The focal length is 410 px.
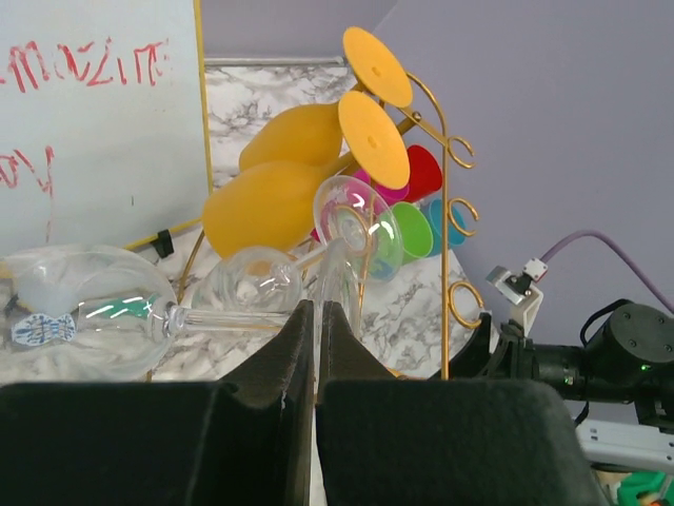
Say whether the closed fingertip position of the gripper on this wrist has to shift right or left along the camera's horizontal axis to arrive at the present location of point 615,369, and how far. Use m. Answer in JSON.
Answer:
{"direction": "right", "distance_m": 0.261}

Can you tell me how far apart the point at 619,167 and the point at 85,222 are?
800 mm

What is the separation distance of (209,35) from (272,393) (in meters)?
0.724

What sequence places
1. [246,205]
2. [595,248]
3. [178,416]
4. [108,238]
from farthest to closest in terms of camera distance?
1. [595,248]
2. [108,238]
3. [246,205]
4. [178,416]

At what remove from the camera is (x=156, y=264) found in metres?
0.510

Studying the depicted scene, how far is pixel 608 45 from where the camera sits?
655 mm

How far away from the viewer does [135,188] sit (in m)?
0.444

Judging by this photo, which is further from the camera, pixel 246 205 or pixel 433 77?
pixel 433 77

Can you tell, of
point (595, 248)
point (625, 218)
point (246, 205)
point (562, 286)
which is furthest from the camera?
point (562, 286)

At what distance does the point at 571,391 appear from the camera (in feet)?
1.359

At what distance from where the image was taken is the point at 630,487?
0.920m

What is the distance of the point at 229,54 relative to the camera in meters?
0.721

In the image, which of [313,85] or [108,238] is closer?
[108,238]

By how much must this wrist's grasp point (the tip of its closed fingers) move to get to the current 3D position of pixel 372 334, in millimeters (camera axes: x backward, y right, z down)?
(-532, 59, 107)

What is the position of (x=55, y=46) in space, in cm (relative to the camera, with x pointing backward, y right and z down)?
(-33.7, -23.5, -17.4)

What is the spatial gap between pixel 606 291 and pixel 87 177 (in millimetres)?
856

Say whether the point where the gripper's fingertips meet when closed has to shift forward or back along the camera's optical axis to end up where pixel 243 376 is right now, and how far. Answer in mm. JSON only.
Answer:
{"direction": "back", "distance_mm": 68}

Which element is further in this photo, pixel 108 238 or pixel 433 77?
pixel 433 77

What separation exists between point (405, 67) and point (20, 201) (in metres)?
0.770

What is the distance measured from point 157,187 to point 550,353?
1.511 feet

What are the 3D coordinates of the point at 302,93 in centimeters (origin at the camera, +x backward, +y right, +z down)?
(-80.6, -7.4, -32.2)

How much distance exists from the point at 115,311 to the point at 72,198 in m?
0.284

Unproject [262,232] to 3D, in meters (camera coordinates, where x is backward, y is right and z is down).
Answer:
(-0.334, -0.063, -0.021)

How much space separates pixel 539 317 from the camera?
882mm

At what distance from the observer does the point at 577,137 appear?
0.726 metres

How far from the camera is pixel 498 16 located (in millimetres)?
743

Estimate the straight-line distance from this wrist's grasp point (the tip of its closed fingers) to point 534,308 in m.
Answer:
0.343
